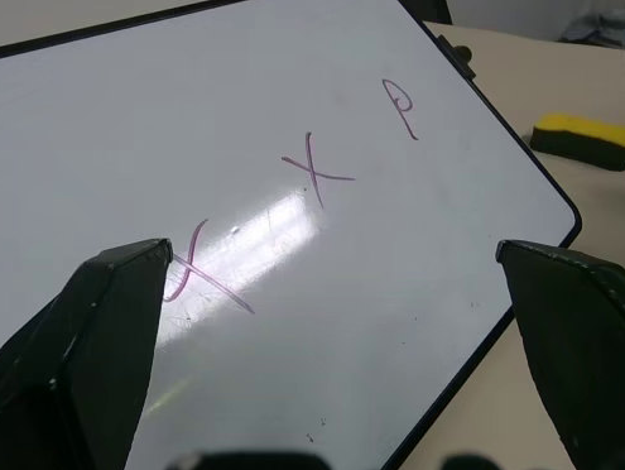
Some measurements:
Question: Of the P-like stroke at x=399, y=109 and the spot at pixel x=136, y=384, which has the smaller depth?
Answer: The spot at pixel x=136, y=384.

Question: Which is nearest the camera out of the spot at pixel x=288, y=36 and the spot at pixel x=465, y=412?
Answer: The spot at pixel x=465, y=412.

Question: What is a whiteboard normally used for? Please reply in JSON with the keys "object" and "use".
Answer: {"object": "whiteboard", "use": "writing and drawing with erasable markers"}

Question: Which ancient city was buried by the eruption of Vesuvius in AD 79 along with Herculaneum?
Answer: Pompeii

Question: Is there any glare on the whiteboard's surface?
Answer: Yes, a bright streak of reflected light shows on the board near the marks.

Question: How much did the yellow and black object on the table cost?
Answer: Can't tell from the photo.

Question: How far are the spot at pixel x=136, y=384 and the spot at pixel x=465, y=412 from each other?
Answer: About 160 millimetres.

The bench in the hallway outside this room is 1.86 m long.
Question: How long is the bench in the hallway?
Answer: The hallway bench is 1.86 m long.

